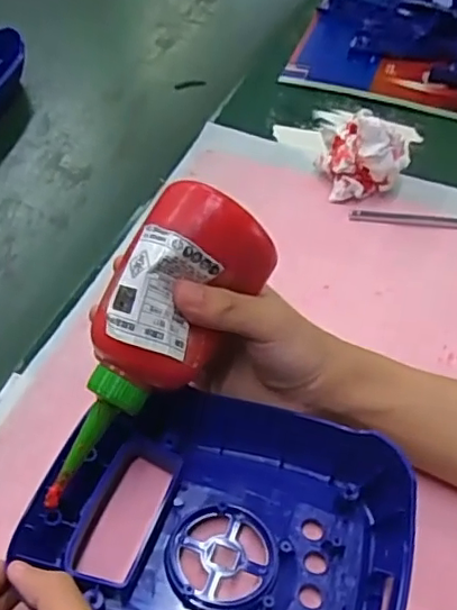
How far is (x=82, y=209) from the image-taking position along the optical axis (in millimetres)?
522

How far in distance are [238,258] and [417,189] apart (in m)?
0.316

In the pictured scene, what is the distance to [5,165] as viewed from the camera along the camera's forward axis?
0.559 metres

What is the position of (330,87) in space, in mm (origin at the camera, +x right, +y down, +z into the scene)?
(96, -209, 678)

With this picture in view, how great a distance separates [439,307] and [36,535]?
32.3 centimetres

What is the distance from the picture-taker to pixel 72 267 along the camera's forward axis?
48.0cm

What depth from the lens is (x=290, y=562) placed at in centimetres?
32.0

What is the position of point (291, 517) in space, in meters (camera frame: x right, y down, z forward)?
(0.034, 0.117, 0.343)

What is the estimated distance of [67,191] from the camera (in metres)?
0.541

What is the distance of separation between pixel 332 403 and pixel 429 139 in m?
0.364

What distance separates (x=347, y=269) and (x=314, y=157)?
13.7cm

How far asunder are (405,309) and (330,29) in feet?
1.376

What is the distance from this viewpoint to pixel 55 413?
375 millimetres

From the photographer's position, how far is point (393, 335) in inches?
17.96

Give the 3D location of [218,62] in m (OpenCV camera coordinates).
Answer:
(-0.015, -0.244, 0.699)

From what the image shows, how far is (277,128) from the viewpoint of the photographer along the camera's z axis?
0.619 metres

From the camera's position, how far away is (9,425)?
1.203 ft

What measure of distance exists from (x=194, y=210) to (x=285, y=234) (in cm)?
22.2
